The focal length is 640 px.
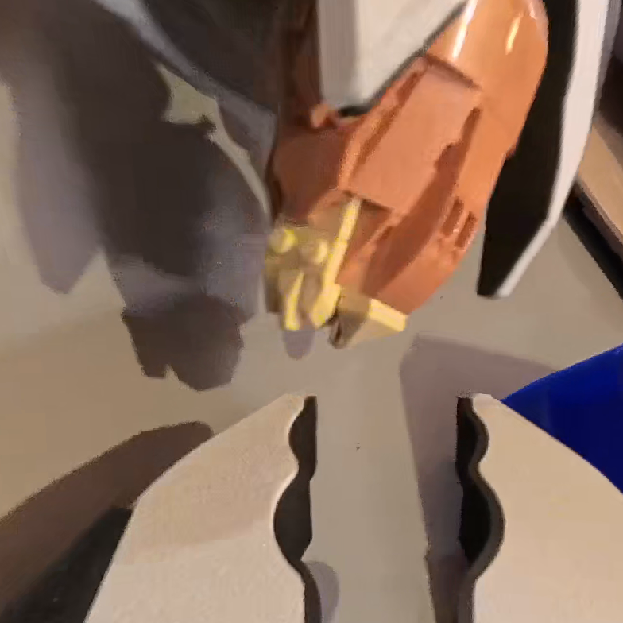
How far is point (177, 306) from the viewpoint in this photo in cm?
18.9

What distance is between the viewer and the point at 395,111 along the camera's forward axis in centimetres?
11.7

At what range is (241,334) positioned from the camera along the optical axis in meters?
0.197

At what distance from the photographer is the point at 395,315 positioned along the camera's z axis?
0.129 meters
